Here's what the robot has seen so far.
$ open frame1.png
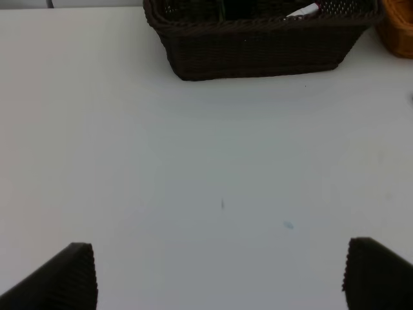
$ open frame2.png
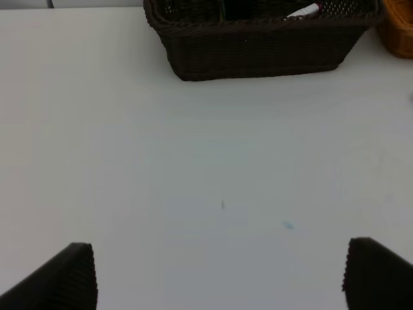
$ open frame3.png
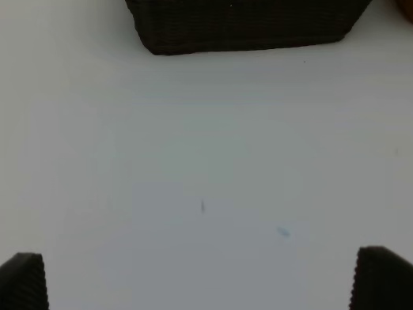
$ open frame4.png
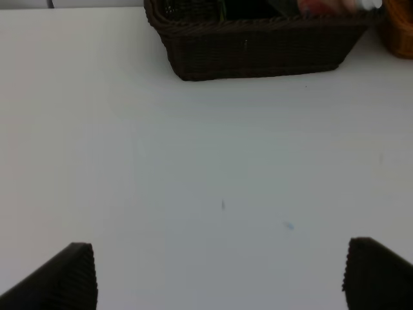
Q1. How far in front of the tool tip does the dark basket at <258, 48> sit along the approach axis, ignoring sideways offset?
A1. approximately 40 centimetres

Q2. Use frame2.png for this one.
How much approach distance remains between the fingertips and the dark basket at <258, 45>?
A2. approximately 40 centimetres

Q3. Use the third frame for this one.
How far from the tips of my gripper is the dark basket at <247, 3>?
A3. approximately 40 centimetres

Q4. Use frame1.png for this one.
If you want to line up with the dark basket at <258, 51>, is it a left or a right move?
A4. right

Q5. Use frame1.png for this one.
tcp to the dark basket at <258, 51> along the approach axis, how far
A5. approximately 41 centimetres

